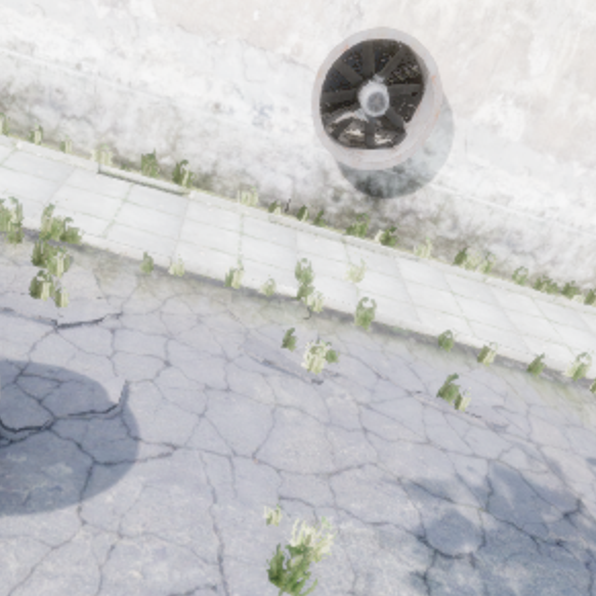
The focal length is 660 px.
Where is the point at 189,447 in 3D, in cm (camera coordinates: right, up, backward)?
(-106, -148, -618)

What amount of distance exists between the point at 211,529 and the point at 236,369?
2624 mm

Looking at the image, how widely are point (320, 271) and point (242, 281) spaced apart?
1813 millimetres

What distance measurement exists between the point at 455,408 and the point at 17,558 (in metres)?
5.68

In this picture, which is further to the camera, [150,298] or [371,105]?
[371,105]

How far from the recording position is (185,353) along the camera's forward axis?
7.68 m

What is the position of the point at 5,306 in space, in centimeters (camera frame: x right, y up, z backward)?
(-323, -14, -727)

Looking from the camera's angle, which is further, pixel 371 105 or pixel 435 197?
pixel 435 197

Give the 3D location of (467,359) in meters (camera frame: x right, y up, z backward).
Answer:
(2.57, -1.00, -9.94)

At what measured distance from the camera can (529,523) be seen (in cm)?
674

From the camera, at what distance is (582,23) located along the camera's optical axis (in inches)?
478

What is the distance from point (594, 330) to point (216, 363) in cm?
855

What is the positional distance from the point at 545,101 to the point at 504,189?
162cm

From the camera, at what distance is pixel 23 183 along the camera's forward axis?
10634 millimetres

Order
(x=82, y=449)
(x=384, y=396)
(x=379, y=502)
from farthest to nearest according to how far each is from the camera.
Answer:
(x=384, y=396) → (x=379, y=502) → (x=82, y=449)

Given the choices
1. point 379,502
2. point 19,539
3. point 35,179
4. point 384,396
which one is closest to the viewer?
point 19,539

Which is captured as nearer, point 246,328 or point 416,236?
point 246,328

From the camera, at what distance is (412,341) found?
9919mm

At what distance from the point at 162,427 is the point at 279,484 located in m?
1.29

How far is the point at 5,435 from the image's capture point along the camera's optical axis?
18.3ft

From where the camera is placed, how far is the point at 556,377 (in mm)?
10351

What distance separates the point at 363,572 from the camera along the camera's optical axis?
5387mm

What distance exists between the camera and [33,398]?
6144 millimetres
